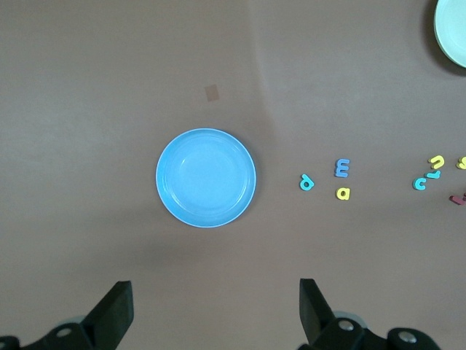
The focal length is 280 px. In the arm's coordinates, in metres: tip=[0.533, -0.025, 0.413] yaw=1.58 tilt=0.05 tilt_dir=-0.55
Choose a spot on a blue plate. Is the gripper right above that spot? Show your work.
Blue plate: at (205, 178)
Where the gripper would land: (236, 181)
Gap right in the image: about -0.062 m
Gap up in the image: about 0.008 m
Image right, in the arm's axes = (cos(yaw), sin(yaw)) = (cos(1.58), sin(1.58)) = (-0.009, 1.000)
Image up, in the arm's axes = (-sin(yaw), cos(yaw)) = (-1.000, -0.009)
Move = gap right * image right + gap up * image up = -0.062 * (-0.009, 1.000) + 0.008 * (-1.000, -0.009) = (-0.007, -0.062) m
Target = tip + move = (0.533, -0.025) + (-0.007, -0.062) = (0.526, -0.087) m
Length of the move = sqrt((-0.007)^2 + (-0.062)^2) = 0.062 m
Lined up (within 0.02 m)? 0.062 >= 0.02, so no
